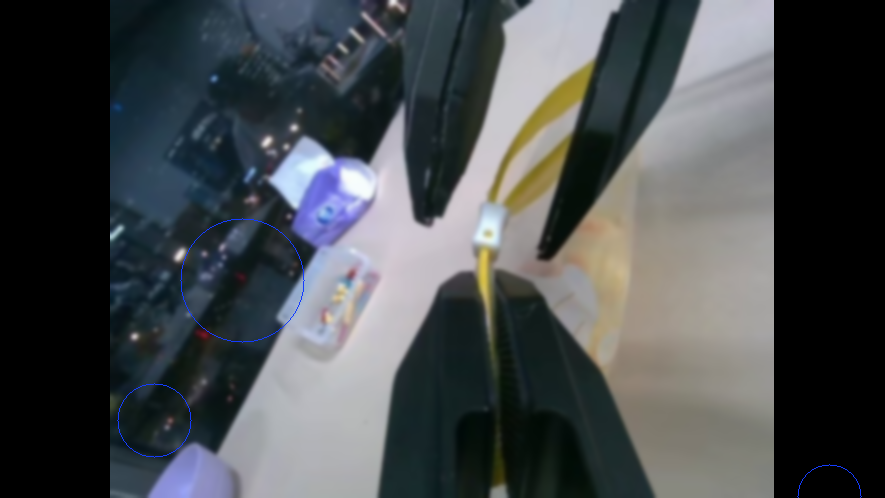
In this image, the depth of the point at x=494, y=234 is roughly 8.3cm.
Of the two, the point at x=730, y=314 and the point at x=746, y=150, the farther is the point at x=746, y=150.
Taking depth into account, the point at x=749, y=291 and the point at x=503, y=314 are 14.0cm apart.
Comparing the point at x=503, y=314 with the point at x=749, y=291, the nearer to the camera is the point at x=503, y=314.
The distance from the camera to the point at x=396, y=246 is 44.5cm.
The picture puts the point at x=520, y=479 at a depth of 6.4cm.
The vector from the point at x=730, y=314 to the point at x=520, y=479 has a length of 14.2cm.
